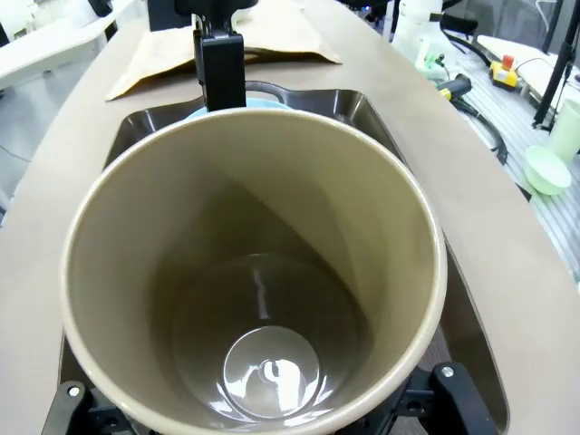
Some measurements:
estimated depth of the surface at x=518, y=147 = 588 millimetres
distance camera to the surface at x=306, y=67 = 466 millimetres
camera proximity the surface at x=179, y=34 vs the surface at x=533, y=173 = The surface at x=533, y=173
distance from camera to the surface at x=325, y=102 = 371 millimetres
farther one between the surface at x=406, y=120 and the surface at x=306, y=73 = The surface at x=306, y=73
